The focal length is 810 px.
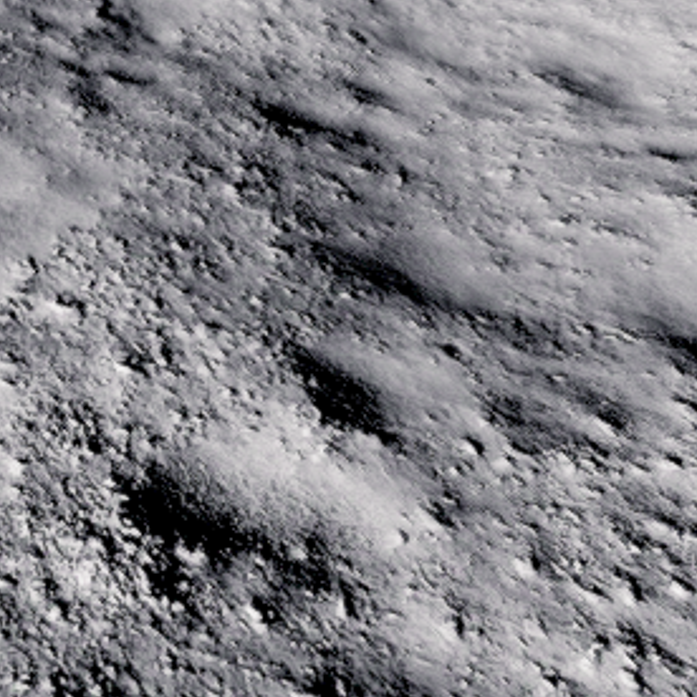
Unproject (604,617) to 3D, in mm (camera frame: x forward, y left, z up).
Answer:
(3038, -896, -985)

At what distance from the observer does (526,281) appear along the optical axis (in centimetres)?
505

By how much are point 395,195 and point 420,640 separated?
3.54 metres

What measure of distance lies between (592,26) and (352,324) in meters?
6.08

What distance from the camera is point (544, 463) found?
12.2 ft

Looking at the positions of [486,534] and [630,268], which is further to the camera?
[630,268]

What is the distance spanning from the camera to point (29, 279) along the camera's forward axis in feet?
13.6

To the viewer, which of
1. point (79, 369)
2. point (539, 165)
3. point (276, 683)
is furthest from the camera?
point (539, 165)

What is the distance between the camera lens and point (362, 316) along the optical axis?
439 centimetres

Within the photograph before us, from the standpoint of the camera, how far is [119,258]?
14.3 feet

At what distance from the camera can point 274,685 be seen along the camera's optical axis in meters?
2.56

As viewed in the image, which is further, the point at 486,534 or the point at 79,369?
the point at 79,369

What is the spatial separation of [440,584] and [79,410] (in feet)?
5.58

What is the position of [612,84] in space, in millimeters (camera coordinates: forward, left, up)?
(8015, -2193, 2236)

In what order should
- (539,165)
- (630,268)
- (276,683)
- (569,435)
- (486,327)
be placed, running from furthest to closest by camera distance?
(539,165)
(630,268)
(486,327)
(569,435)
(276,683)

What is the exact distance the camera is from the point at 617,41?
879cm

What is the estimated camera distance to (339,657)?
271cm

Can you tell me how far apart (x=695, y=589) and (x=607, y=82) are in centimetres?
588

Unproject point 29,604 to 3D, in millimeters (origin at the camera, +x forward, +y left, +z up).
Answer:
(2664, 1146, -921)

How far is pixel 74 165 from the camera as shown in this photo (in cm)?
516

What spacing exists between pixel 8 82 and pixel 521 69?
462 centimetres

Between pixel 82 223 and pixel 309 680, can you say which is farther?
pixel 82 223

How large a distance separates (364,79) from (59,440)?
5252 millimetres
